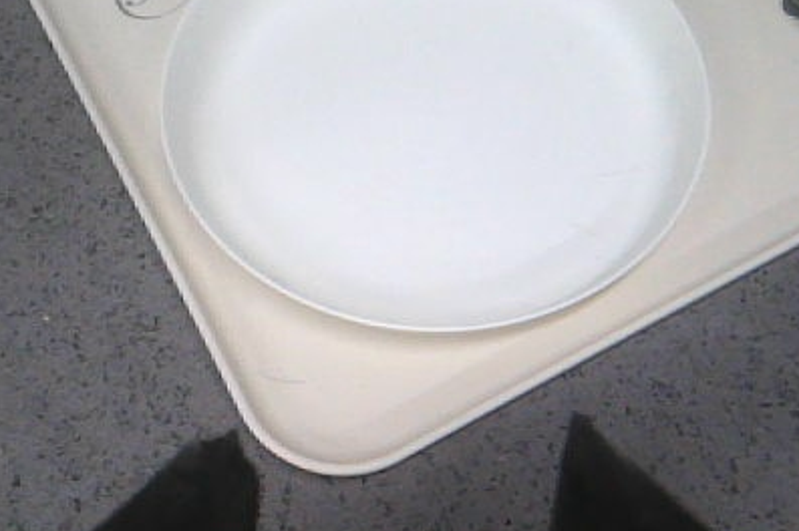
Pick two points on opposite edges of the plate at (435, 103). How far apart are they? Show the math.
Physical size ≈ 18.4 cm
Edge pixels: (164, 110), (709, 110)
Size in the image = 709 − 164 = 545 px
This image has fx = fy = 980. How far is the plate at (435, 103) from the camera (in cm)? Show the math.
Distance from the camera = focal length × physical size / size in the image = 980 × 18.4 / 545 = 33.1 cm
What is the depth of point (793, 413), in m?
0.303
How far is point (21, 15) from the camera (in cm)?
37.5
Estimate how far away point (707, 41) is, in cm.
36.9
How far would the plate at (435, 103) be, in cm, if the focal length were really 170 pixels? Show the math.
Distance from the camera = focal length × physical size / size in the image = 170 × 18.4 / 545 = 5.7 cm
